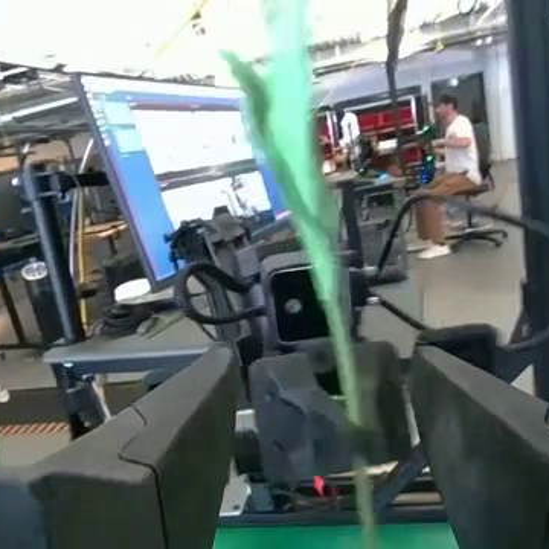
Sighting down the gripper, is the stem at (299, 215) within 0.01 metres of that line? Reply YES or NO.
NO.
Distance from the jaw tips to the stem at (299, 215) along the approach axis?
5.9 centimetres.
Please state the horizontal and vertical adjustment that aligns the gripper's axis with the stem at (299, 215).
0.4 centimetres left / 2.0 centimetres up.
